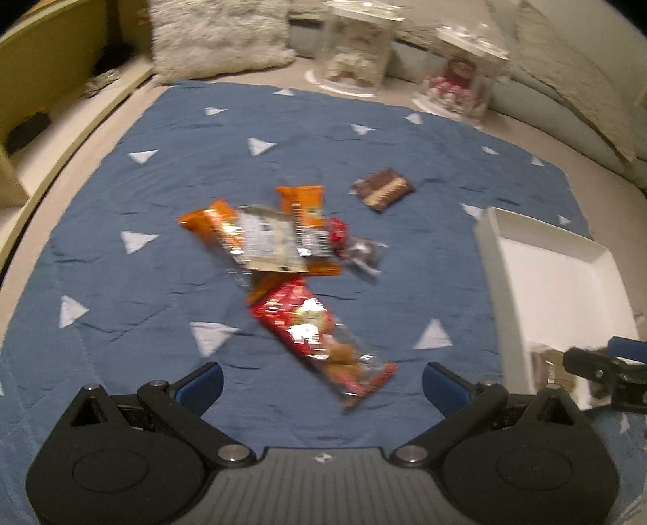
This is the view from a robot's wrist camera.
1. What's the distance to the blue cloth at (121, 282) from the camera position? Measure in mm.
Estimated at 258 mm.
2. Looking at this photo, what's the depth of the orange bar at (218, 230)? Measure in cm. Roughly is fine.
Looks like 29 cm.
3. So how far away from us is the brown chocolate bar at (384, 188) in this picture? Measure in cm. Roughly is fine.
Roughly 40 cm from the viewpoint.
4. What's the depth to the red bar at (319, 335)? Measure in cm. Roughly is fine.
Around 26 cm.
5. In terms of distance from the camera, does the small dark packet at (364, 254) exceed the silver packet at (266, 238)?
yep
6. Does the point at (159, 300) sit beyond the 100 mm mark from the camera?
yep
